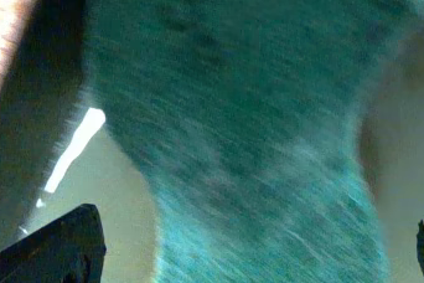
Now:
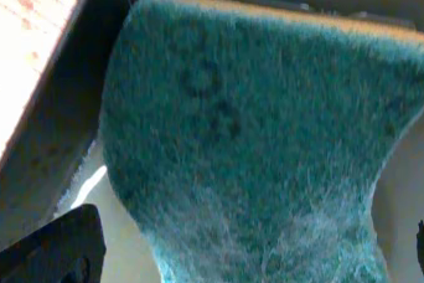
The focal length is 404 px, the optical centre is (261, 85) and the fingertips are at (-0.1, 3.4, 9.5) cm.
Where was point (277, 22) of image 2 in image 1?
out of view
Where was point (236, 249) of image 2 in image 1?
[223, 177]
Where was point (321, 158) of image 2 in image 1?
[301, 87]
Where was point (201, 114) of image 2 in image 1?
[182, 47]
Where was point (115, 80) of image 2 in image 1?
[97, 16]
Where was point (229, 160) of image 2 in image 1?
[213, 91]
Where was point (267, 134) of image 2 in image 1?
[248, 65]
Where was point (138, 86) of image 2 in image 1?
[120, 21]
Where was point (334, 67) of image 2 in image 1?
out of view
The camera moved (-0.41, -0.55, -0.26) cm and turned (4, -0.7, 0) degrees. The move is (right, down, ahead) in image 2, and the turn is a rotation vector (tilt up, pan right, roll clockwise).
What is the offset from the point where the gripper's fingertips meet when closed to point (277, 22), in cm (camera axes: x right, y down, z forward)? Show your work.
Same point in image 1: out of view, so can't triangulate
Depth: about 7.8 cm
Right of the camera = (x - centre x) * depth / focal length = (277 - 261) * 7.8 / 404 = 0.3 cm
Down from the camera = (y - centre y) * depth / focal length = (22 - 85) * 7.8 / 404 = -1.2 cm
From the fingertips = (right, down, depth) - fingertips = (0.3, -1.2, 7.8) - (-0.1, 3.4, 9.5) = (0.4, -4.6, -1.7) cm
If I closed now, would that point be between the fingertips? no
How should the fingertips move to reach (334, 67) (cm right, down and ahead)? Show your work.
Same point in image 1: out of view, so can't triangulate
Depth: about 7.9 cm
Right of the camera = (x - centre x) * depth / focal length = (334 - 261) * 7.9 / 404 = 1.4 cm
Down from the camera = (y - centre y) * depth / focal length = (67 - 85) * 7.9 / 404 = -0.4 cm
From the fingertips = (right, down, depth) - fingertips = (1.4, -0.4, 7.9) - (-0.1, 3.4, 9.5) = (1.5, -3.8, -1.6) cm
If I closed now, would that point be between the fingertips? no
